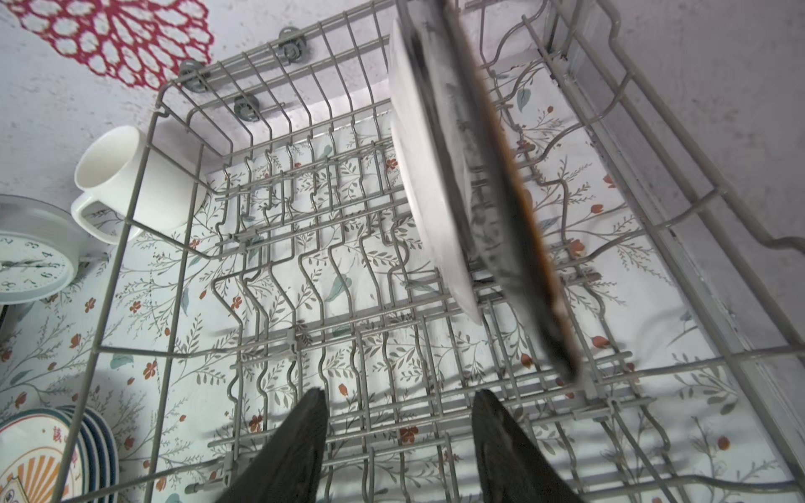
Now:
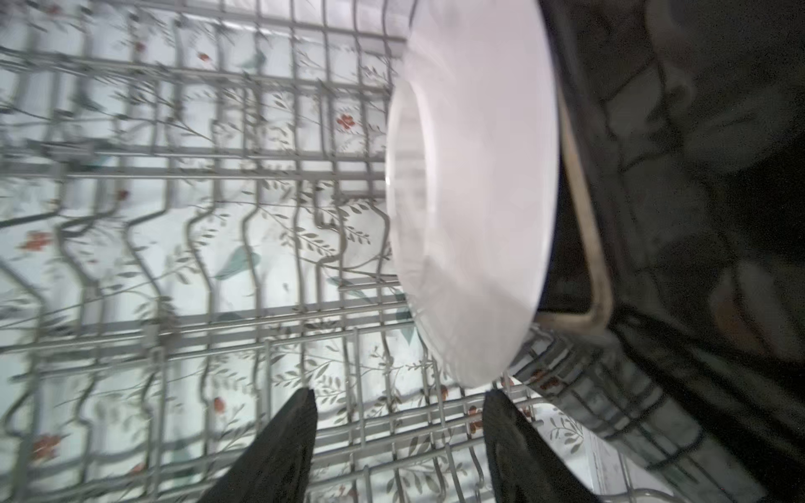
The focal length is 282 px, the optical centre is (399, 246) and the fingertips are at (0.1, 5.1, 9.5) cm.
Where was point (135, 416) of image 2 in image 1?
[287, 389]
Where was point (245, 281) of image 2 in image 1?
[343, 299]
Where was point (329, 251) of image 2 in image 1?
[396, 262]
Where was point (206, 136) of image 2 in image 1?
[310, 205]
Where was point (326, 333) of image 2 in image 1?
[401, 323]
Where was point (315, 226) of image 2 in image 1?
[384, 246]
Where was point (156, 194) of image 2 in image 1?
[288, 248]
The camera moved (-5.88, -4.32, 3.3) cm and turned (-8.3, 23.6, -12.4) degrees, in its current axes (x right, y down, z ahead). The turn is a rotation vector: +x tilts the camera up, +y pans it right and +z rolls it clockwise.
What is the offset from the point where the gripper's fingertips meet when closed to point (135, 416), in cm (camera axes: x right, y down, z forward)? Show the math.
Same point in image 1: (287, 389)
Lens distortion: small
Without the rotation = (287, 389) rotated by (8.3, -23.6, 12.4) degrees = (94, 330)
Parallax in y = 330 − 416 = -86 px
Pixels from centre = 330 − 246 = 84 px
Depth = (focal length × move down − pixels from centre × move ahead) / parallax = (282 × (-4.32) − 84 × 3.3) / (-86) = (-1218.24 − 277.2) / (-86) = -1495.44 / (-86) = 17.4 cm
Right of the camera ≈ -16.3 cm
Down from the camera ≈ 9.8 cm
From the fingertips = (right, down, depth) − fingertips = (-16.3, 9.8, 17.4) − (0.1, 5.1, 9.5) = (-16.4, 4.7, 7.9) cm
Would the fingertips close on that exact spot? no
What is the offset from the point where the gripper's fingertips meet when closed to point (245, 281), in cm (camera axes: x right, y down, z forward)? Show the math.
Same point in image 1: (343, 299)
Lens distortion: small
Without the rotation = (343, 299) rotated by (8.3, -23.6, 12.4) degrees = (197, 234)
Parallax in x = 197 − 245 = -48 px
Pixels from centre = 197 − 399 = -202 px
Depth = (focal length × move right − pixels from centre × move ahead) / parallax = (282 × (-5.88) − (-202) × 3.3) / (-48) = (-1658.16 − (-666.6)) / (-48) = -991.56 / (-48) = 20.7 cm
Right of the camera ≈ -11.3 cm
Down from the camera ≈ 2.4 cm
From the fingertips = (right, down, depth) − fingertips = (-11.3, 2.4, 20.7) − (0.1, 5.1, 9.5) = (-11.4, -2.7, 11.2) cm
Would the fingertips close on that exact spot? no
